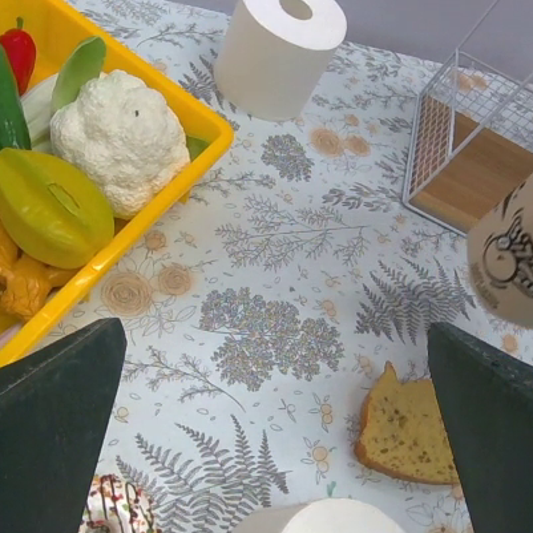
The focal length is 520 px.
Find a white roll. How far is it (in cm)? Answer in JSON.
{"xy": [285, 33], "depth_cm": 47.5}
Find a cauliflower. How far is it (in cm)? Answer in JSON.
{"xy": [120, 132], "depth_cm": 37.5}
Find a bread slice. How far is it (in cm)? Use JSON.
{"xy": [403, 441], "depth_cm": 41.7}
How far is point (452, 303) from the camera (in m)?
0.539
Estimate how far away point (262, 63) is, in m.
0.497
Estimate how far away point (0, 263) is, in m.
0.347
